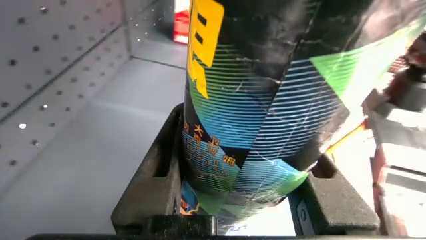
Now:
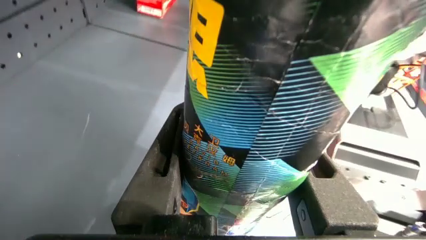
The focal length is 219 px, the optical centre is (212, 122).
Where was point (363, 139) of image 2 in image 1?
[412, 161]
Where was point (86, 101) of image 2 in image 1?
[146, 141]
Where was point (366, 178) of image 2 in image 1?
[422, 204]
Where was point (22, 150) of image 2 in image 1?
[97, 198]
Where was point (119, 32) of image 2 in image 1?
[162, 64]
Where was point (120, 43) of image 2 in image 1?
[166, 76]
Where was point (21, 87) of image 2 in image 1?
[83, 129]
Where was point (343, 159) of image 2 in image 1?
[393, 183]
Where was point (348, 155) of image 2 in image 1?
[397, 179]
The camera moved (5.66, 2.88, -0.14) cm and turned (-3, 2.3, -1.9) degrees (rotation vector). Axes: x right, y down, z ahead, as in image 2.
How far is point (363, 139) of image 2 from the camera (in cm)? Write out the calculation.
Match in image 1: (412, 161)
Lens distortion: small
Corrected for the turn = (412, 161) rotated by (3, -2.3, 1.9) degrees = (394, 154)
Disparity in x = 394 − 363 = 31 px
Pixels from centre = 394 − 212 = 182 px
Depth = (focal length × move right − pixels from centre × move ahead) ÷ disparity = (219 × 5.66 − 182 × (-0.14)) ÷ 31 = (1239.54 − (-25.48)) ÷ 31 = 1265.02 ÷ 31 = 40.8 cm
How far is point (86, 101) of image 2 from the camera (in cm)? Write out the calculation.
Match in image 1: (146, 141)
Lens distortion: small
Corrected for the turn = (146, 141) rotated by (3, -2.3, 1.9) degrees = (136, 127)
Disparity in x = 136 − 86 = 50 px
Pixels from centre = 136 − 212 = -76 px
Depth = (focal length × move right − pixels from centre × move ahead) ÷ disparity = (219 × 5.66 − (-76) × (-0.14)) ÷ 50 = (1239.54 − 10.64) ÷ 50 = 1228.9 ÷ 50 = 24.6 cm
